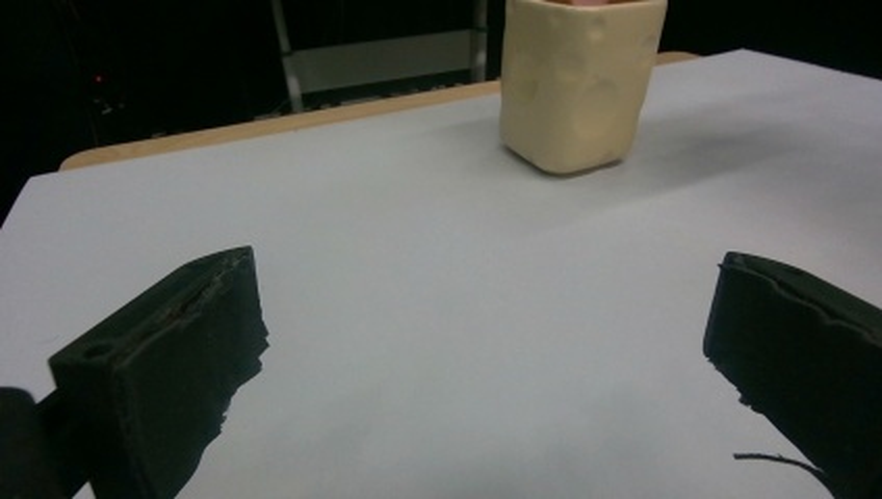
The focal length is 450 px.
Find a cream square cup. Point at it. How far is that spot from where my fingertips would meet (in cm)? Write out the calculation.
Where the fingertips would meet: pixel (479, 279), depth: about 11.4 cm
Cream square cup: pixel (579, 50), depth: about 27.0 cm
Forward = object depth - fingertip depth = 27.0 - 11.4 = 15.6 cm
Right of the fingertips: about 7.3 cm
Down from the fingertips: about -12.7 cm
Total distance = sqrt(forward^2 + right^2 + down^2) = sqrt(15.6^2 + 7.3^2 + (-12.7)^2) = 21.4 cm
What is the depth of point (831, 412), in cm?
6.7
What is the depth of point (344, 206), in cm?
30.2
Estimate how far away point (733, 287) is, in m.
0.083
